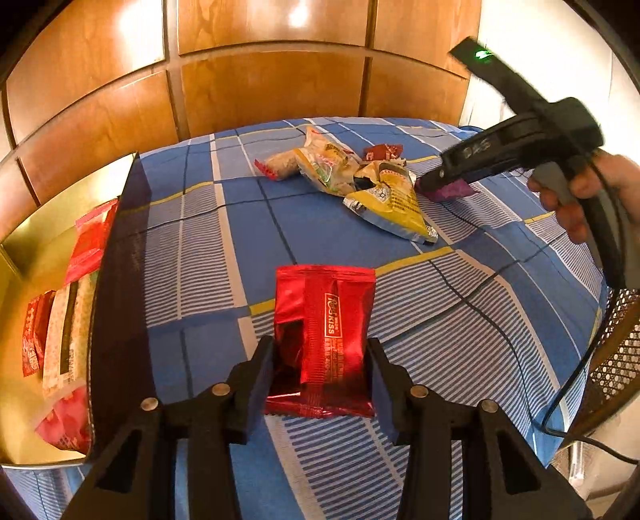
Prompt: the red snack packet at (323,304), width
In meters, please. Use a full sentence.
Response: The red snack packet at (323,304) has a width of 0.040 meters.

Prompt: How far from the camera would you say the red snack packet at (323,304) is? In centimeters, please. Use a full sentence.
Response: The range from the camera to the red snack packet at (323,304) is 10.9 centimeters.

